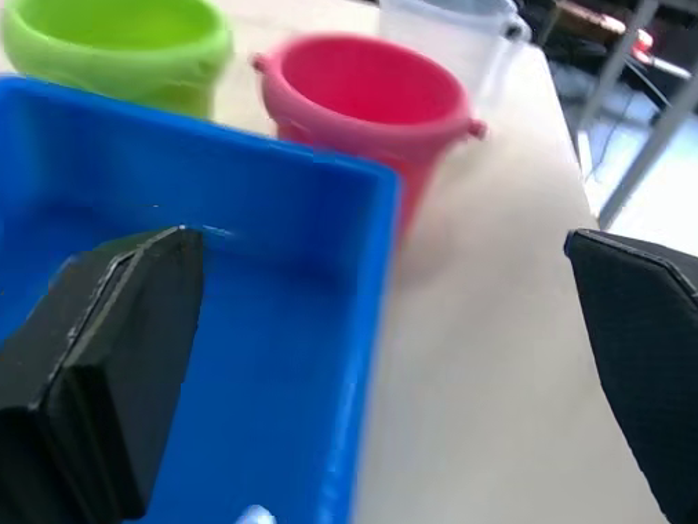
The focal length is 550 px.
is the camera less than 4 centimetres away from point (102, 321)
No.
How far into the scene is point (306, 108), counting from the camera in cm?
Approximately 26.7 centimetres.
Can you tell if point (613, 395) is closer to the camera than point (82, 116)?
Yes.
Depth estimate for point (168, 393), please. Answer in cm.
Approximately 7.9 centimetres.
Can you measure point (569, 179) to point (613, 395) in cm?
Approximately 40.9 centimetres.
